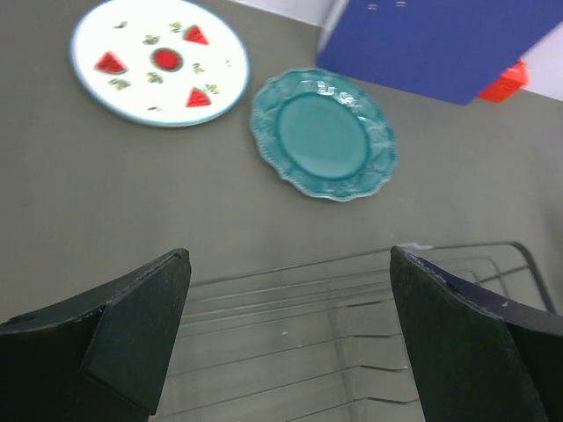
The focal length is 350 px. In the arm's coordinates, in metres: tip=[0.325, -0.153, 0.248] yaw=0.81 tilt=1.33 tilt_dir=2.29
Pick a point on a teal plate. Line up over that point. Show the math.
Teal plate: at (321, 132)
Spot straight below the gripper: (216, 322)
Gap right in the picture ≈ 0.118 m
Gap up in the picture ≈ 0.252 m
Picture right, in the arm's axes = (cos(yaw), sin(yaw)) = (cos(0.81), sin(0.81)) = (0.689, 0.724)
Picture up, in the arm's axes = (-sin(yaw), cos(yaw)) = (-0.724, 0.689)
Move = gap right × picture right + gap up × picture up = 0.118 × (0.689, 0.724) + 0.252 × (-0.724, 0.689) = (-0.101, 0.259) m
Target = tip + move = (0.325, -0.153) + (-0.101, 0.259) = (0.224, 0.106) m
Length of the move = √((-0.101)² + 0.259²) = 0.278 m
Lined up to begin with (within 0.02 m)? 0.278 ≥ 0.02, so no
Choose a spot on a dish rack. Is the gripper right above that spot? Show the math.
Dish rack: at (292, 343)
Spot straight below the gripper: (216, 322)
Gap right in the picture ≈ 0.081 m
Gap up in the picture ≈ -0.017 m
Picture right, in the arm's axes = (cos(yaw), sin(yaw)) = (cos(0.81), sin(0.81)) = (0.689, 0.724)
Picture up, in the arm's axes = (-sin(yaw), cos(yaw)) = (-0.724, 0.689)
Move = gap right × picture right + gap up × picture up = 0.081 × (0.689, 0.724) + (-0.017) × (-0.724, 0.689) = (0.068, 0.047) m
Target = tip + move = (0.325, -0.153) + (0.068, 0.047) = (0.393, -0.106) m
Length of the move = √(0.068² + 0.047²) = 0.083 m
Lined up (within 0.02 m)? 0.083 ≥ 0.02, so no
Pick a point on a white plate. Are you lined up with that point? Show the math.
White plate: at (161, 61)
Spot straight below the gripper: (216, 322)
Gap right in the picture ≈ -0.099 m
Gap up in the picture ≈ 0.312 m
Picture right, in the arm's axes = (cos(yaw), sin(yaw)) = (cos(0.81), sin(0.81)) = (0.689, 0.724)
Picture up, in the arm's axes = (-sin(yaw), cos(yaw)) = (-0.724, 0.689)
Move = gap right × picture right + gap up × picture up = -0.099 × (0.689, 0.724) + 0.312 × (-0.724, 0.689) = (-0.294, 0.143) m
Target = tip + move = (0.325, -0.153) + (-0.294, 0.143) = (0.031, -0.010) m
Length of the move = √((-0.294)² + 0.143²) = 0.327 m
Lined up (within 0.02 m)? 0.327 ≥ 0.02, so no
